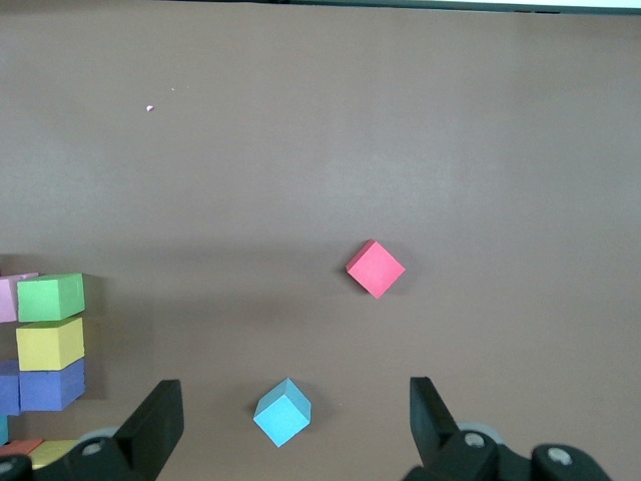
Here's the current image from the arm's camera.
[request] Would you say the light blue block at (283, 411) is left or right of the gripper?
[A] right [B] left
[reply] [B]
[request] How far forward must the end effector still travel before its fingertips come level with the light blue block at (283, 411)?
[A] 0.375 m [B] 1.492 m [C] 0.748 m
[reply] [A]
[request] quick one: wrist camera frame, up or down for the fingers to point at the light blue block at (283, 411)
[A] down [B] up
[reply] [A]
